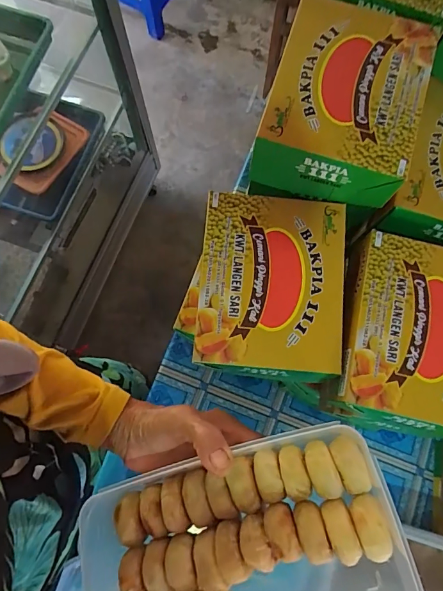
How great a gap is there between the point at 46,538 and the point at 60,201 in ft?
2.447

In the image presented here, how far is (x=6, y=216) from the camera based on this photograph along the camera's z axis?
1.033m

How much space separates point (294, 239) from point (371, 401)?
0.491ft

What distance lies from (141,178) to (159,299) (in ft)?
1.310

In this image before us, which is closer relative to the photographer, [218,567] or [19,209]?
[218,567]

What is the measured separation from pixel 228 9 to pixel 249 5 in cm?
9.1

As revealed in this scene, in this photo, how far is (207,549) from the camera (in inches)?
11.61

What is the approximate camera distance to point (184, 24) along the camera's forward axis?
1.560m

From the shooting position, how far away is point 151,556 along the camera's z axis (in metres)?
0.305

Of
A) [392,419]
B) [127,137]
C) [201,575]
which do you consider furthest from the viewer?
[127,137]

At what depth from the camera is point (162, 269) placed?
1.360 m

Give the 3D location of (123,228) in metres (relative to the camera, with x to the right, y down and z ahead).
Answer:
(-0.308, -0.212, 1.223)

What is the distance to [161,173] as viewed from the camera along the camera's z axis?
1367mm

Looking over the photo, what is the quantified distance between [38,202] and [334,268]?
2.586 feet

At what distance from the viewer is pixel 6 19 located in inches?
30.77

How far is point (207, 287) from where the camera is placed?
0.329 meters

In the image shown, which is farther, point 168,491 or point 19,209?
point 19,209

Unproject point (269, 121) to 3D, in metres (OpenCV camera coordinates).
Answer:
(0.039, -0.141, 0.312)

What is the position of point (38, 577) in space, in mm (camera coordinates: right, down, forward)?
(-150, 231, 318)

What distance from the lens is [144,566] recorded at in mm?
301

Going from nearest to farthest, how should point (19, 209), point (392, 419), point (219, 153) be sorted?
point (392, 419), point (19, 209), point (219, 153)

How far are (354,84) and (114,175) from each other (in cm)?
94.6

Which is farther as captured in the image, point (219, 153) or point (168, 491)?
point (219, 153)
